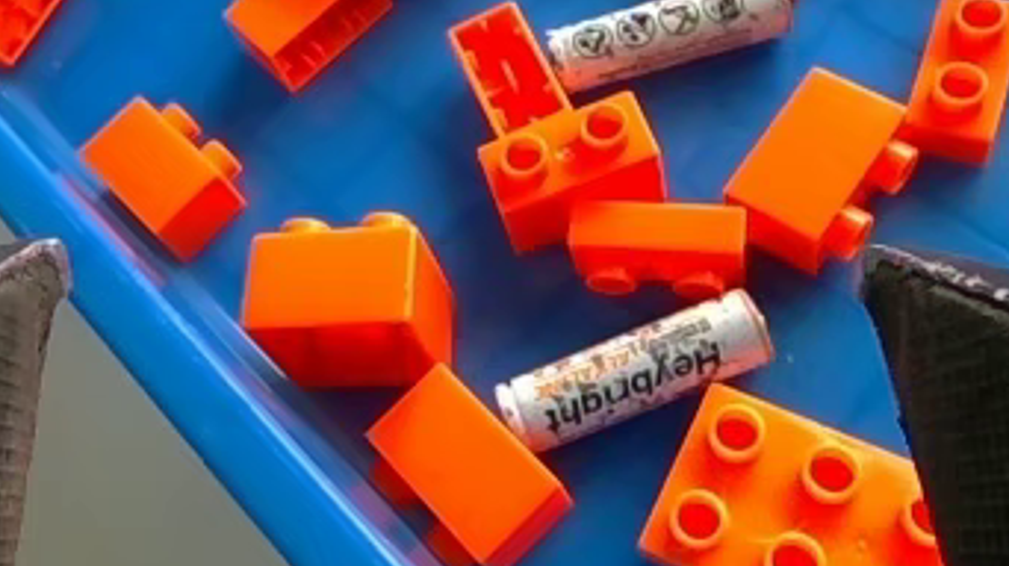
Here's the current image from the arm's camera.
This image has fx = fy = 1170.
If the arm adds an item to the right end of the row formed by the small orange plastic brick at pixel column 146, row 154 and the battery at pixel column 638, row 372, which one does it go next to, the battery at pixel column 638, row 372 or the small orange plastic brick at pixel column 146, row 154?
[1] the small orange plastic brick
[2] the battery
2
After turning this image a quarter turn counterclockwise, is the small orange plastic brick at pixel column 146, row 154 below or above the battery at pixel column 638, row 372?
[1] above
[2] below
2
